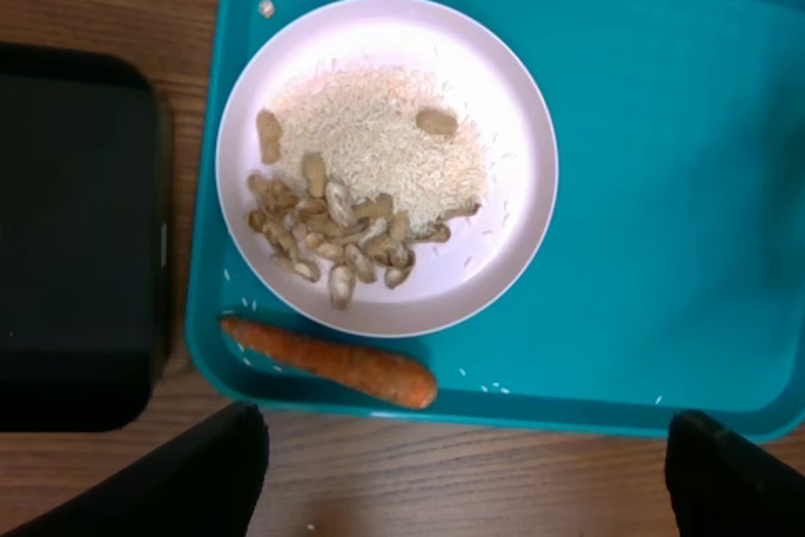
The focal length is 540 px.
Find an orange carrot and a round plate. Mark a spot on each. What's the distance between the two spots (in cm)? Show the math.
Orange carrot: at (373, 371), depth ~ 30.2 cm
Round plate: at (380, 30), depth ~ 29.6 cm
Gap in the image plane ~ 18.8 cm
Depth gap = 30.2 - 29.6 = 0.6 cm
Straight-line distance = sqrt(gap in the image plane**2 + depth gap**2) = sqrt(18.8**2 + 0.6**2) = 18.8 cm
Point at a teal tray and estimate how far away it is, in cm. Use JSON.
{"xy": [706, 57], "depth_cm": 34.1}
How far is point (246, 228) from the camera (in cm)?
29.2
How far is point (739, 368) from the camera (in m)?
0.37
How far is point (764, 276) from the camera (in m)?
0.37
